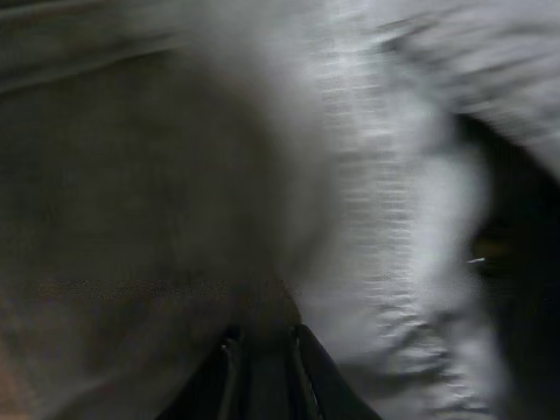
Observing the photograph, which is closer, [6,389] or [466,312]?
[6,389]

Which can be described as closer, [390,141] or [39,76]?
[39,76]

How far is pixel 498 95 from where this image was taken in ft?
0.38

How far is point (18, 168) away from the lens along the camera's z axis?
90 millimetres

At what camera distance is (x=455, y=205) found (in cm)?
11.6

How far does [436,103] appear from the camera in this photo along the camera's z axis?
0.11 m

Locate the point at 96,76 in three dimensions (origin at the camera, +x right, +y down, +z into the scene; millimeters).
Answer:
(-45, -33, 92)

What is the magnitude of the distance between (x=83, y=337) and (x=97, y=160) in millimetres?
46

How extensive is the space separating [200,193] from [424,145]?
0.218 ft

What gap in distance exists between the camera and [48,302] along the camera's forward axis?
0.09m

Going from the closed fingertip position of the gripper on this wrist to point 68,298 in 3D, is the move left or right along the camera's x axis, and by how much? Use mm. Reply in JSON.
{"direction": "left", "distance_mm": 50}

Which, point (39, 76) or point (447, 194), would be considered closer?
point (39, 76)

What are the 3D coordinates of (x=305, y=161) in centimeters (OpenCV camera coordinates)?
(0.7, -1.3, 10.6)

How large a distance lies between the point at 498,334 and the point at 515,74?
0.268 feet

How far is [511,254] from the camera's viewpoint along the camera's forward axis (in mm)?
121

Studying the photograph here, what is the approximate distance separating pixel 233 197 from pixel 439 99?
0.221 ft

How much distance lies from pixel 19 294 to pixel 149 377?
0.130 ft

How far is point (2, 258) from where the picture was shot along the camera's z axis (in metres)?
0.09

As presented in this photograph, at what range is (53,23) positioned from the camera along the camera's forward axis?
88mm

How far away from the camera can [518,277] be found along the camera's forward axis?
122 mm

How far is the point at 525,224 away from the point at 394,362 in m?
0.06

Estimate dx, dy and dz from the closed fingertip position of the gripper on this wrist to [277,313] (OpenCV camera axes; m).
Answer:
(0.003, -0.005, 0.011)

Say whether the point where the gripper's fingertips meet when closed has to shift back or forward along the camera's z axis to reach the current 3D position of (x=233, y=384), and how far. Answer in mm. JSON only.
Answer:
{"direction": "back", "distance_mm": 25}

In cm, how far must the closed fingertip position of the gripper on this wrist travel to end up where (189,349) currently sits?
2.2

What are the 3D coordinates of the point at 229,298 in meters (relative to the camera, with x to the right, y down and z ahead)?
(-0.014, 0.024, 0.104)
